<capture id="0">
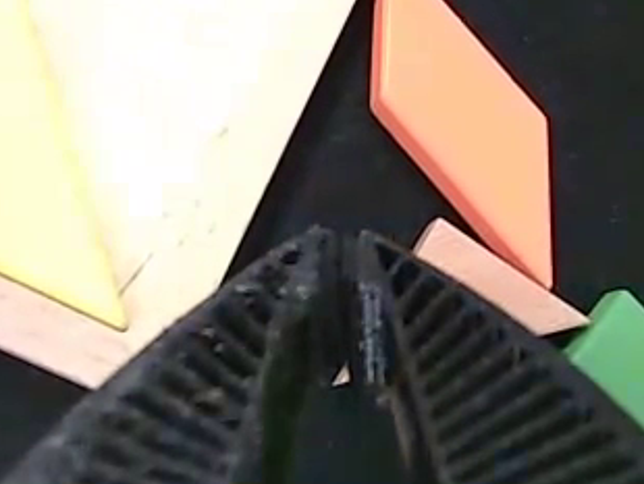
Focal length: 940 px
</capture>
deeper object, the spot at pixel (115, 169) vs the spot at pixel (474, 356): spot at pixel (115, 169)
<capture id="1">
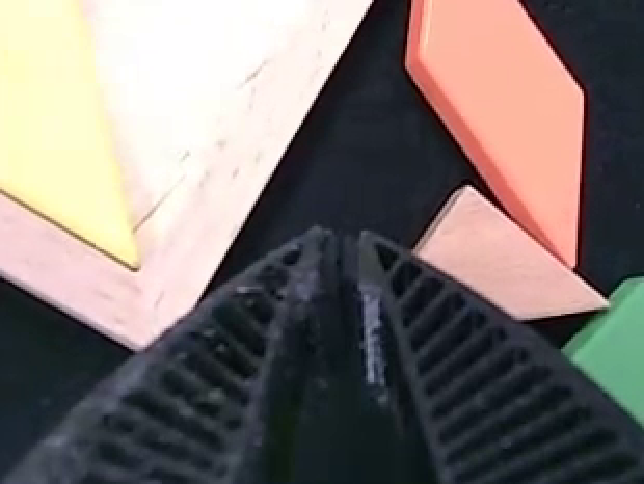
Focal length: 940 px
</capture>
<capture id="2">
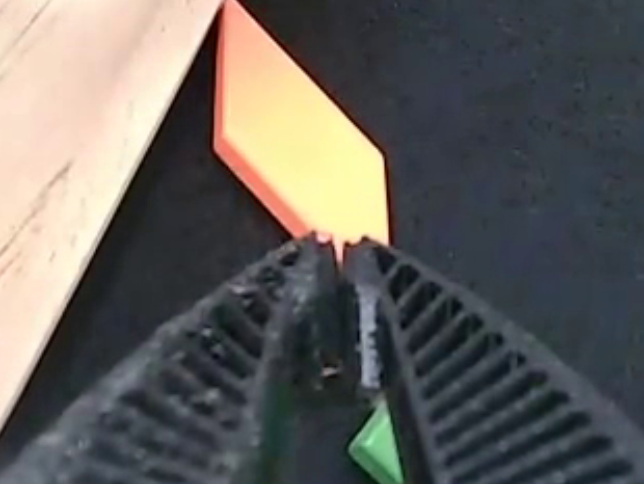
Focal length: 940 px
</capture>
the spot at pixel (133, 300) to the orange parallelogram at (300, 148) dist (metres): 0.044
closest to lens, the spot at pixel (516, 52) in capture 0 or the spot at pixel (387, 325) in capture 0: spot at pixel (387, 325) in capture 0
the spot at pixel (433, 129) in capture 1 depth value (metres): 0.177
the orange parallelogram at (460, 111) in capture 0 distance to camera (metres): 0.181
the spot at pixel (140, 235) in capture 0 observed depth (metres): 0.170
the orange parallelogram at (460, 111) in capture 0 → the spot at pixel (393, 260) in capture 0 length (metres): 0.062
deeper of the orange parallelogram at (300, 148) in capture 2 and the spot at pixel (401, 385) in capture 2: orange parallelogram at (300, 148) in capture 2
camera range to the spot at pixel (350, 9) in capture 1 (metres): 0.169
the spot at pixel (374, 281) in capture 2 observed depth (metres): 0.128
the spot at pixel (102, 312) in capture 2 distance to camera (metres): 0.179
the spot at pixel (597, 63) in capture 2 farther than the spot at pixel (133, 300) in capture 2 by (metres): 0.058
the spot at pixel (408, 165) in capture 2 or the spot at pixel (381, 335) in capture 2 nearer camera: spot at pixel (381, 335) in capture 2
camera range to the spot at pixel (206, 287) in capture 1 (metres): 0.163
